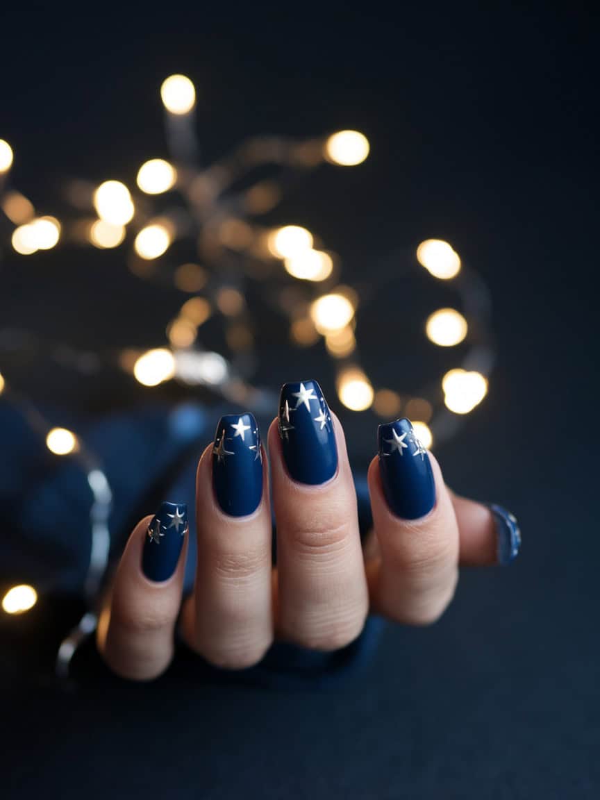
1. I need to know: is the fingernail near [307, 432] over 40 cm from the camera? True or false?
False.
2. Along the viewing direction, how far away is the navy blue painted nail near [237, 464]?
About 21.0 cm.
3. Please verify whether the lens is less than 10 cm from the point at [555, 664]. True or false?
False.
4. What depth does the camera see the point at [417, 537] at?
About 22.2 cm.
